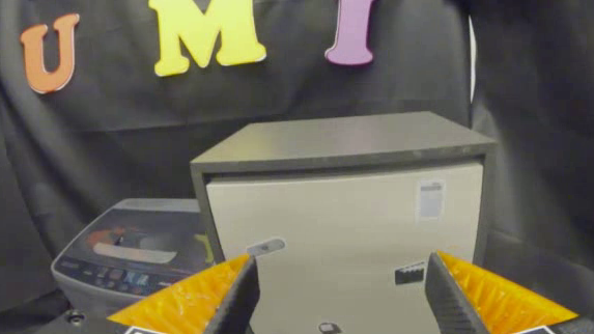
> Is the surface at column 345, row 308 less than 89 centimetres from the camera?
yes
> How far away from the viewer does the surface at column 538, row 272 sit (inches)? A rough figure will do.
approx. 26 inches
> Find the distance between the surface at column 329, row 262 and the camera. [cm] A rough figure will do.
approx. 41 centimetres
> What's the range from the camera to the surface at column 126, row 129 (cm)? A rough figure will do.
approx. 102 centimetres
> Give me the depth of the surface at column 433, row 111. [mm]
approx. 924 millimetres
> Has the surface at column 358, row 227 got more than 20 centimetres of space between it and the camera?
yes
